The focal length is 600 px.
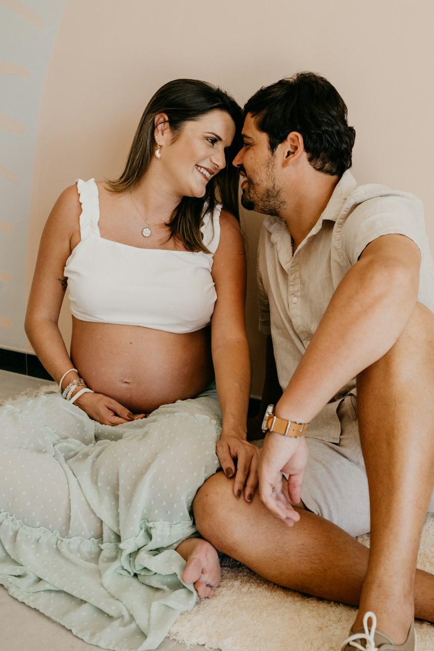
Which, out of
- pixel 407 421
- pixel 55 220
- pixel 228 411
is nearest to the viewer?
pixel 407 421

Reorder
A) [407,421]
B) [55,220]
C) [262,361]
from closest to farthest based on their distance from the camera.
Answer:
[407,421], [55,220], [262,361]

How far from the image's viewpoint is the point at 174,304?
1.66 meters

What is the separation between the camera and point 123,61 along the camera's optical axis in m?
2.02

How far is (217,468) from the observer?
132cm

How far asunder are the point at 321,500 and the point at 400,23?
1237 millimetres

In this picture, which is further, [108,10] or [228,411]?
[108,10]

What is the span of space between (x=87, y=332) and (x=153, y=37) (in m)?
0.99

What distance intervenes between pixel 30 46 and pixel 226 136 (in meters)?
0.99

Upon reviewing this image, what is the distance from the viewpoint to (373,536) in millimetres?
1006

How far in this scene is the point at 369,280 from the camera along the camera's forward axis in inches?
42.6

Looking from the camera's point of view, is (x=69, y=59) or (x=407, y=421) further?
(x=69, y=59)

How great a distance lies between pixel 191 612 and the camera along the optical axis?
1.17 m

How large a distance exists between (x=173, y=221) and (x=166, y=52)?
1.94 feet

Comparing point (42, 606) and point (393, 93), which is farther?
point (393, 93)

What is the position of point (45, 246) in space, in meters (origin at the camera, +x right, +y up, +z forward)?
(-0.50, 0.23, 1.76)

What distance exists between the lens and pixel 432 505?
138cm

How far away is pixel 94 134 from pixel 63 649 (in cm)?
167

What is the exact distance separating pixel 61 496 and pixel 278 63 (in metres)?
1.33

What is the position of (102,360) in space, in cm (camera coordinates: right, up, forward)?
(-32, -10, 170)

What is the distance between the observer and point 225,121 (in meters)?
1.66

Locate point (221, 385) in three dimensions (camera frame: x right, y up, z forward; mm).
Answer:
(13, -155, 1549)

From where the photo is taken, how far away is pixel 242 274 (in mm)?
1756
